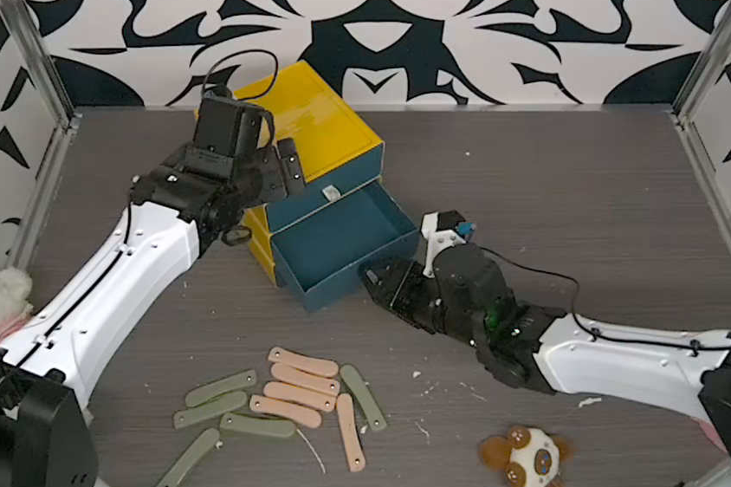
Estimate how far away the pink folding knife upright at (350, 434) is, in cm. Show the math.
Endpoints: (343, 394), (358, 473)
Real span ≈ 9.8 cm
Apparent span = sqrt((358 - 343)^2 + (473 - 394)^2) = 80 px
Focal length ≈ 660 px
Distance = focal length * real span / apparent span = 660 * 9.8 / 80 = 80.9 cm
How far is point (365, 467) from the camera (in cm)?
82.7
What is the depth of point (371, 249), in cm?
86.4
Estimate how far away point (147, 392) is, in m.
0.893
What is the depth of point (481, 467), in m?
0.840
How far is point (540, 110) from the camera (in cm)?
125.3
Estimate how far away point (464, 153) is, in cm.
117.0
